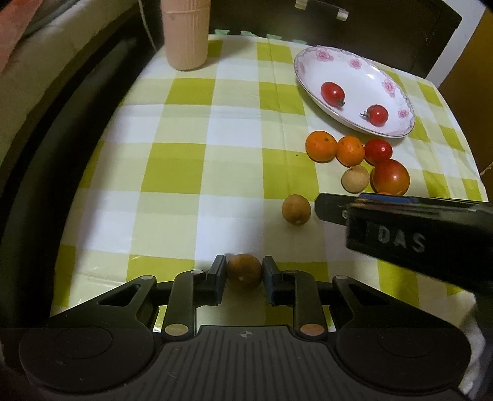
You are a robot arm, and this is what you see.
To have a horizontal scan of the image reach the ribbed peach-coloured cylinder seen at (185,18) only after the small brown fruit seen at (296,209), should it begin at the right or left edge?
Right
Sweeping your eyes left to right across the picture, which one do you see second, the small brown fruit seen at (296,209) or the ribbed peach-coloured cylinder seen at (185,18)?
The small brown fruit
